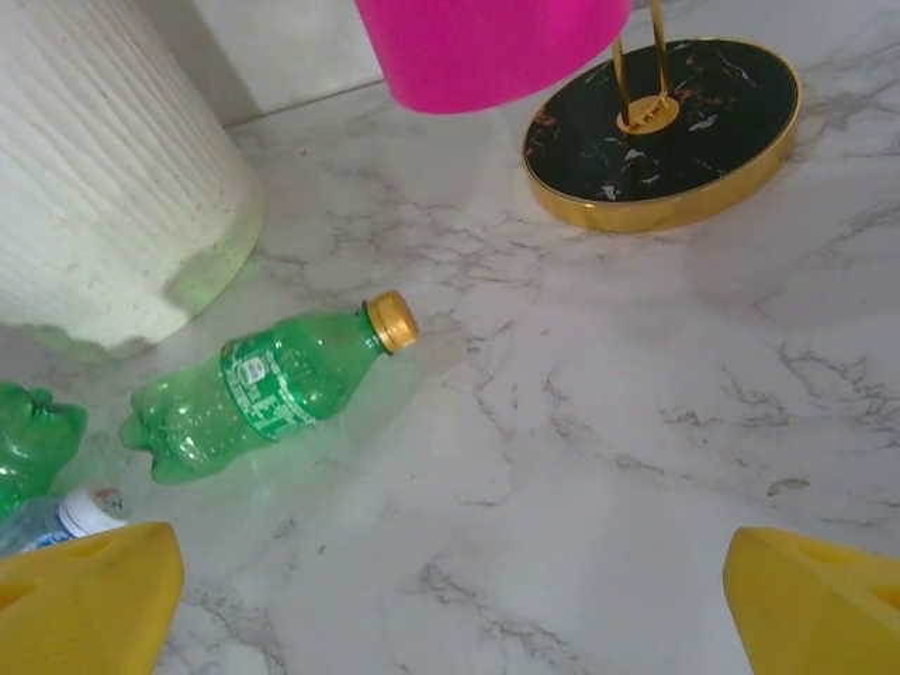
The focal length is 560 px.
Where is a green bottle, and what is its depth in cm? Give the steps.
Location: (276, 380)
Opposite edges: (140, 448), (409, 314)
Size in the image = √((409 − 140)² + (448 − 314)²) = 301 px
True size ≈ 15.2 cm
Distance from the camera = focal length × true size / size in the image = 560 × 15.2 / 301 = 28.3 cm
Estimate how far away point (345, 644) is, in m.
0.232
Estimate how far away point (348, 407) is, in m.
0.308
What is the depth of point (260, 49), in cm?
54.1
